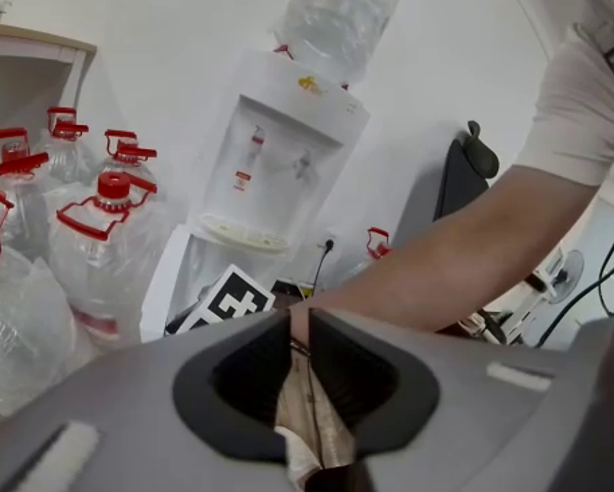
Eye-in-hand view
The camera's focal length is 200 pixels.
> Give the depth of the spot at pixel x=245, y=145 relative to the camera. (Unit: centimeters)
39.1 centimeters
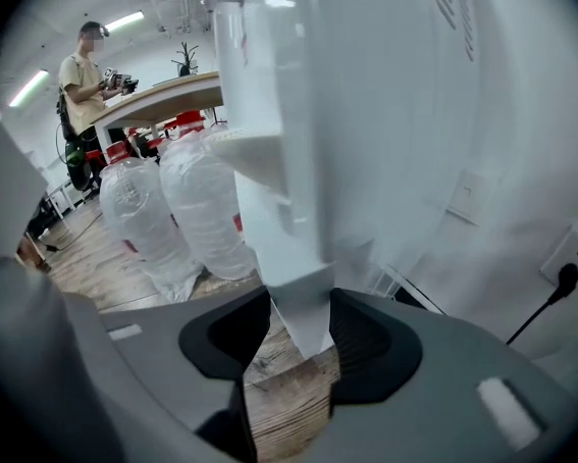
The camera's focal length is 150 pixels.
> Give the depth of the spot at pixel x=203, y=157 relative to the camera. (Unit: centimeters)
29.5 centimeters
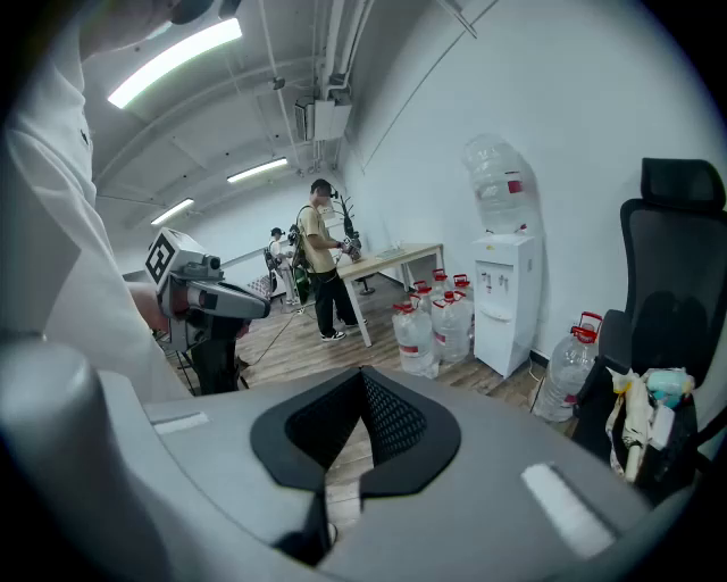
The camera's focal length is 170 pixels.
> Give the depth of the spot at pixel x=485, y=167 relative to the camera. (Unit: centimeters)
62.8 centimeters
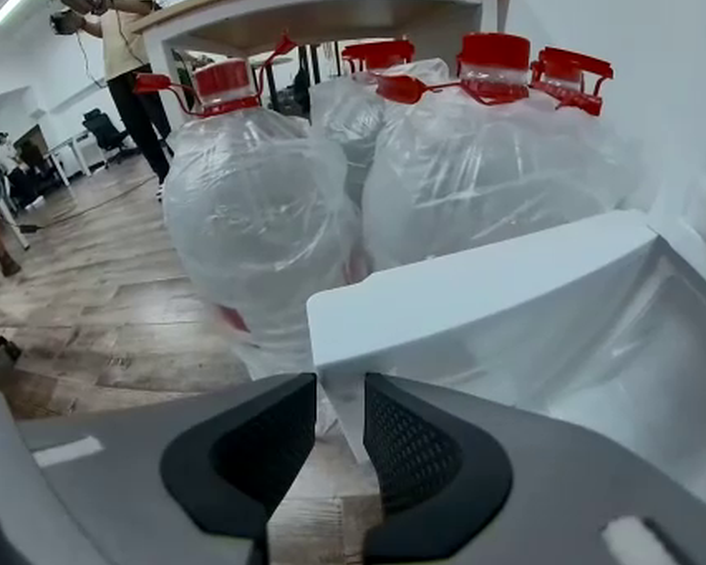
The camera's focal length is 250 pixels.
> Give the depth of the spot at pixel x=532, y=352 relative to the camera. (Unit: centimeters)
13.2 centimeters
